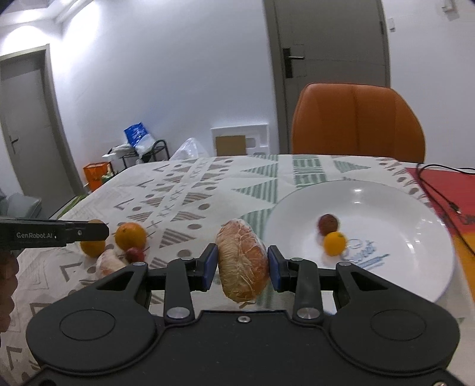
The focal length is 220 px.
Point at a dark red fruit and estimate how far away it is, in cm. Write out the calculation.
Position in the image: (327, 224)
Endpoints: (317, 229), (337, 219)
Apparent size = sqrt((337 - 317)^2 + (229 - 219)^2) = 22 px
Physical size ≈ 2.4 cm
Distance = focal length * physical size / apparent size = 220 * 2.4 / 22 = 24.0 cm
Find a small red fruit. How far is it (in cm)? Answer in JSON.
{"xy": [135, 254], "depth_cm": 22.9}
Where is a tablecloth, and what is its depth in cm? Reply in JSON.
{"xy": [193, 190], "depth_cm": 36.7}
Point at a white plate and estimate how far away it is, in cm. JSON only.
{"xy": [416, 267], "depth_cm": 16.3}
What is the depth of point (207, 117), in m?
1.681
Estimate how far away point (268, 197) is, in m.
0.326
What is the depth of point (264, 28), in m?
1.235
